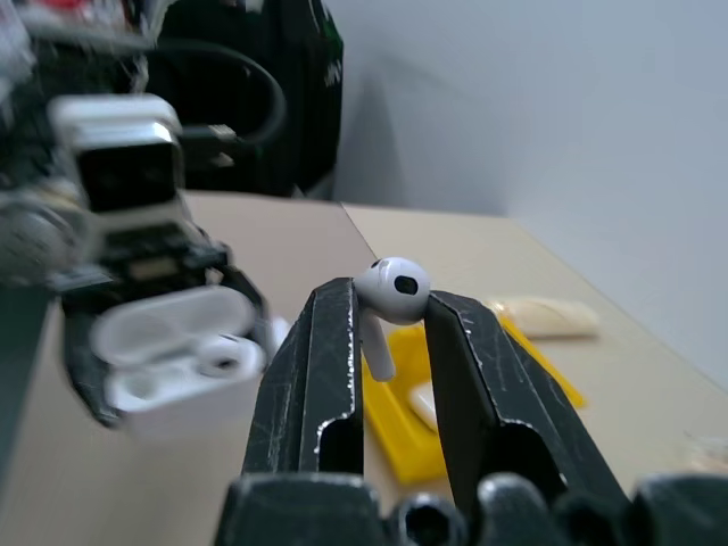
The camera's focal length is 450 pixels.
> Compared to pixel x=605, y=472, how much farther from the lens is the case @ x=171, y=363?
Roughly 0.10m.
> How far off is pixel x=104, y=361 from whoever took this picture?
Maybe 0.16m.
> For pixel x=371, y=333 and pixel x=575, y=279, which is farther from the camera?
Pixel x=575, y=279 is more distant.
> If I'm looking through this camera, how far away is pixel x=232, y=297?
Close to 0.17m.
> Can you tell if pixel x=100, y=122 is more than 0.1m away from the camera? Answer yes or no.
Yes
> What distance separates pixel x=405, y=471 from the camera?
Close to 0.33m.
